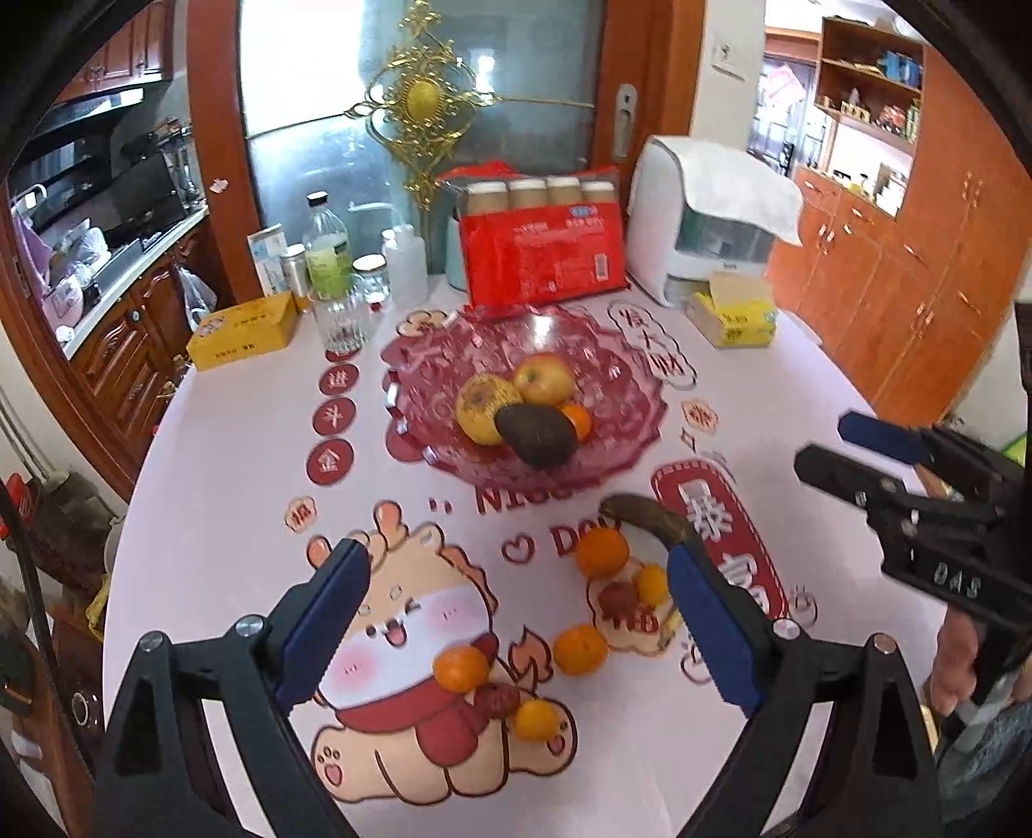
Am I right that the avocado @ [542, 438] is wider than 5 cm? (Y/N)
Y
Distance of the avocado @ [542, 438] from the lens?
34.3 cm
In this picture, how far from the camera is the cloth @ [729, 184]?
44.4 cm
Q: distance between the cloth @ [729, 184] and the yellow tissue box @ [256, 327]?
74.3 cm
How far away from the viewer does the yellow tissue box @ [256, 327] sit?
48.5 cm
